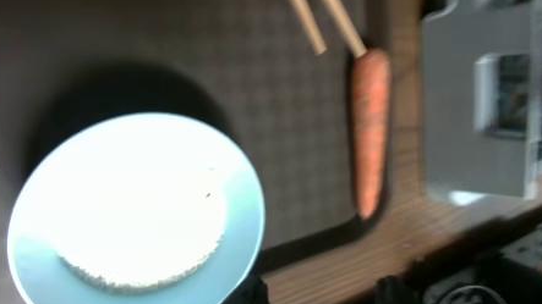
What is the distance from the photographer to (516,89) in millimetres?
267

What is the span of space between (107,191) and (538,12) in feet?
0.96

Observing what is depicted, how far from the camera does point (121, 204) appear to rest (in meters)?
0.24

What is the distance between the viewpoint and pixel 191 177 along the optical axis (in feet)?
0.81

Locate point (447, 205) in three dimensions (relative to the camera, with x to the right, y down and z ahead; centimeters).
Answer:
(17.7, 5.4, 38.1)

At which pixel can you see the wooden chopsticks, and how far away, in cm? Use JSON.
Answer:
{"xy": [304, 10], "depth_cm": 20.4}

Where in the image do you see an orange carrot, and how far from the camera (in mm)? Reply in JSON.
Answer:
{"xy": [368, 131], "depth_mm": 290}

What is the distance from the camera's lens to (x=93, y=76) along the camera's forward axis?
0.23m

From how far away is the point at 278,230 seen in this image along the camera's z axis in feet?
0.96

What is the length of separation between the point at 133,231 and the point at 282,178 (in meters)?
0.10

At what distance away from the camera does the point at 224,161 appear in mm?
233

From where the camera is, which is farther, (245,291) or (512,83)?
(512,83)

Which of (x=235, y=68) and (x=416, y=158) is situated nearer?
(x=235, y=68)

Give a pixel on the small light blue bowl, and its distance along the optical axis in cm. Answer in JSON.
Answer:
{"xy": [229, 256], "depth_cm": 24.4}

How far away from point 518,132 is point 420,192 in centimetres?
11.1

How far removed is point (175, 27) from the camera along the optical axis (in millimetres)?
240

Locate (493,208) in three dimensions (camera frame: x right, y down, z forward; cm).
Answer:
(25.0, 6.3, 41.9)

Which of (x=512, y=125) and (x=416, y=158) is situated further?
(x=416, y=158)

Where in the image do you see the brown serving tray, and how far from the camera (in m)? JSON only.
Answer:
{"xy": [290, 120], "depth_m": 0.283}

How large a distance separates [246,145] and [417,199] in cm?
18.4

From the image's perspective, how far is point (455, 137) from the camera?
1.038ft
